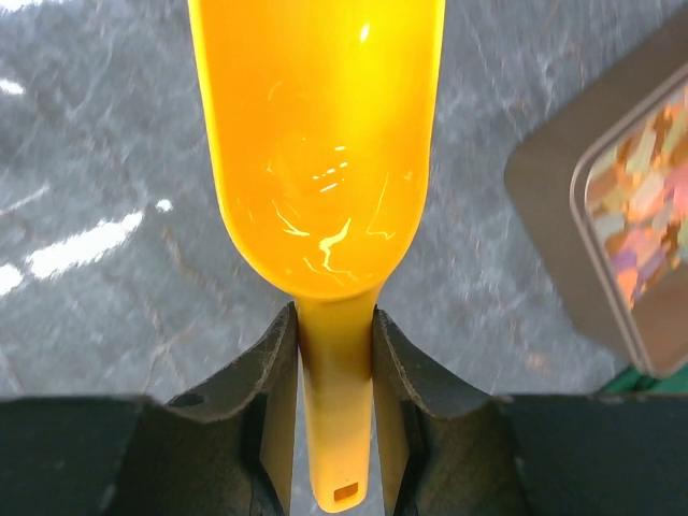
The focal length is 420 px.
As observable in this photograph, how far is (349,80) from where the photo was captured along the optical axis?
0.104 meters

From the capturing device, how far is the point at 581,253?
9.58 inches

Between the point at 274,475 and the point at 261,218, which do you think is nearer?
the point at 274,475

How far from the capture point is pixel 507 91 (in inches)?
9.63

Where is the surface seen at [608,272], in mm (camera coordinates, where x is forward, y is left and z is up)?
(239, -153, -8)

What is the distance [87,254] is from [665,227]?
38.2 cm

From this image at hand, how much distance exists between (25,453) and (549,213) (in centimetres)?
26.0

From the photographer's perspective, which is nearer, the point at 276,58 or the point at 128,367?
the point at 276,58

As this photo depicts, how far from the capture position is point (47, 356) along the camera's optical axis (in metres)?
0.209

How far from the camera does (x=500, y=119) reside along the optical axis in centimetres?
24.9

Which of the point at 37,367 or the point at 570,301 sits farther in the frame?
the point at 570,301

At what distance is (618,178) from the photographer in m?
0.274

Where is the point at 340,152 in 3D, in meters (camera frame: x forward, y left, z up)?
(0.113, 0.000, 0.029)

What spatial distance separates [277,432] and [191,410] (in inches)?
0.82

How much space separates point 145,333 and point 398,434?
184 mm

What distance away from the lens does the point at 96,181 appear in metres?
0.192

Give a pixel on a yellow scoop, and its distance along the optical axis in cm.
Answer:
(318,139), 10.9 cm

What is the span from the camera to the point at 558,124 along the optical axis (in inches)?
9.77
